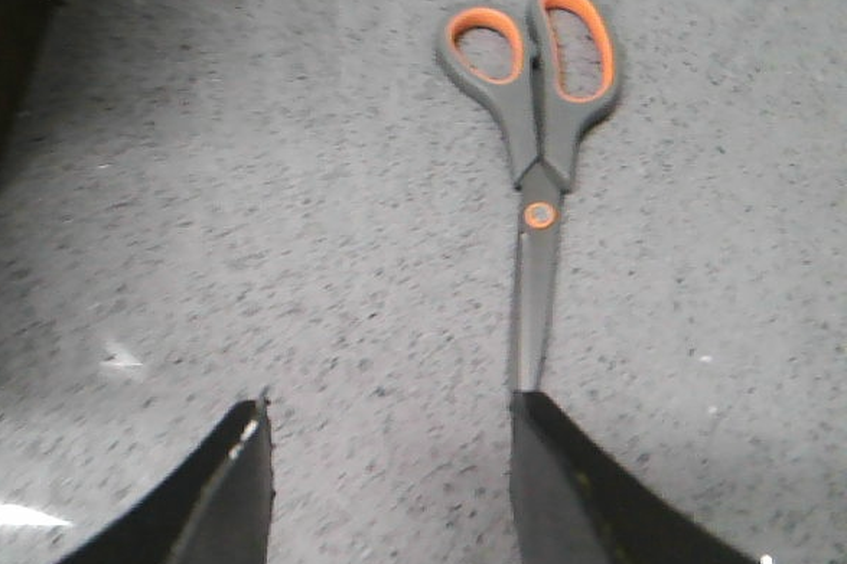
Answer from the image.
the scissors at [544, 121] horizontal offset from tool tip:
6.6 centimeters to the right
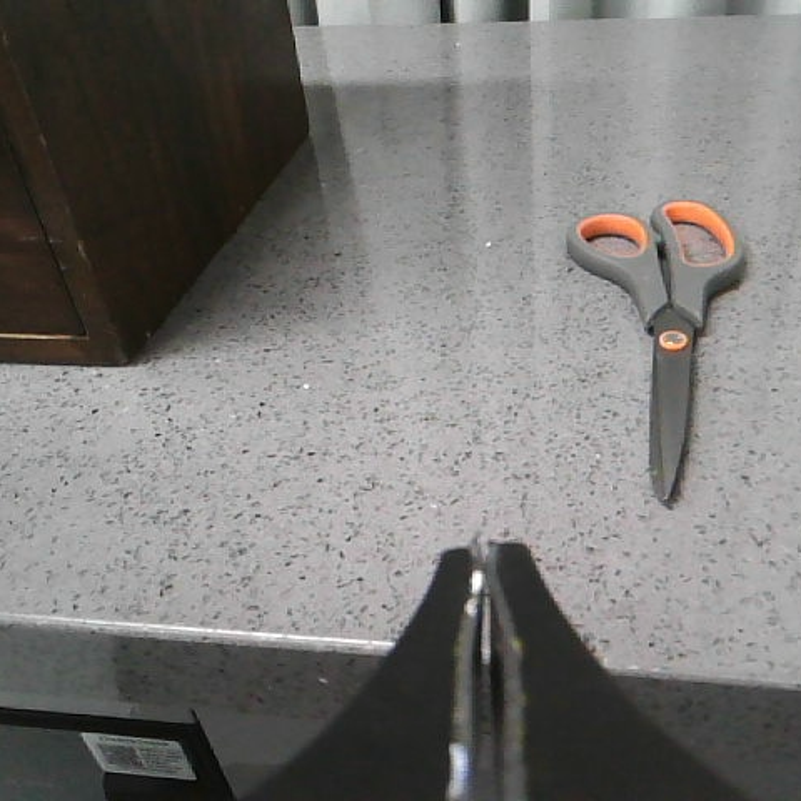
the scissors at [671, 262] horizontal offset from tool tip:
8.7 centimeters to the right
